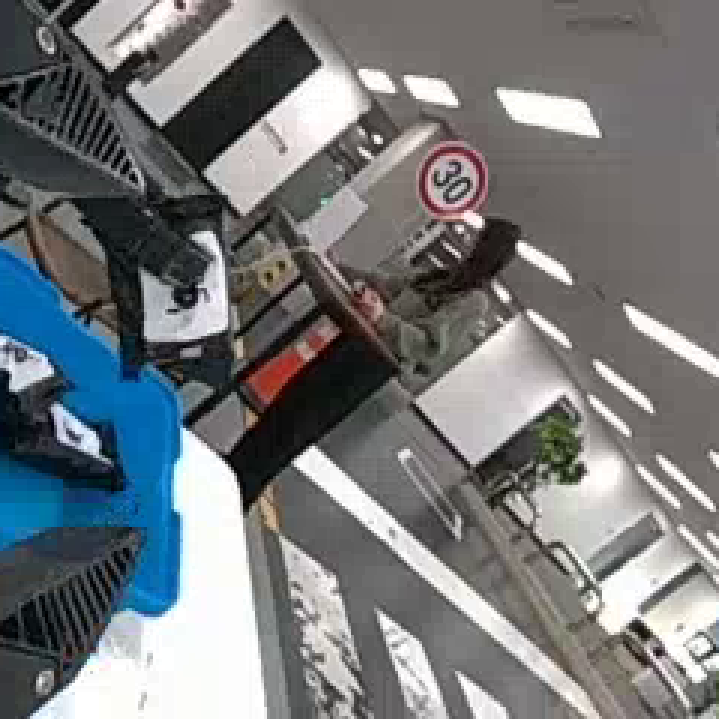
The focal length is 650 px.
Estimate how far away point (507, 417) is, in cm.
749.3
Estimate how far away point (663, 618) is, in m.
6.86
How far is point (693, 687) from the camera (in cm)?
642.4
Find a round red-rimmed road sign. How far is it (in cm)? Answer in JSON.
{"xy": [453, 172], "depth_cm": 402.1}
